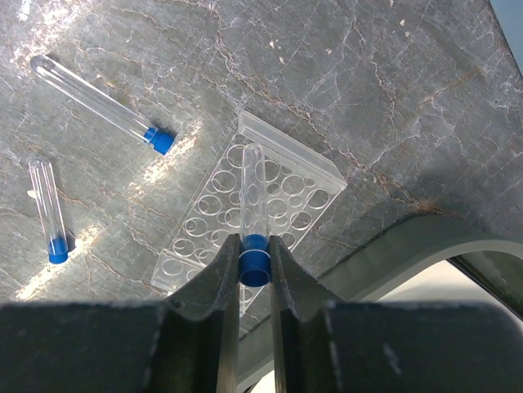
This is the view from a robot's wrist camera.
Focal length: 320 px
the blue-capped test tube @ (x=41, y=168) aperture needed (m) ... 0.016
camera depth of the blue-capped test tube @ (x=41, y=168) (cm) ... 21.4
